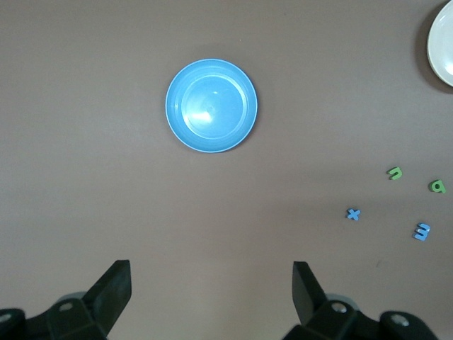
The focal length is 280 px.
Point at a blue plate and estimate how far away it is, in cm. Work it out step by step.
Pixel: (211, 108)
Edges: (211, 59), (211, 152)
Apparent size = 152 - 59 = 93 px
True size ≈ 19.9 cm
Distance from the camera = focal length · true size / apparent size = 280 · 19.9 / 93 = 59.9 cm
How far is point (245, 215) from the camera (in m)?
0.639
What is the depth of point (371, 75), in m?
0.594
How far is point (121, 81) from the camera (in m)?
0.617
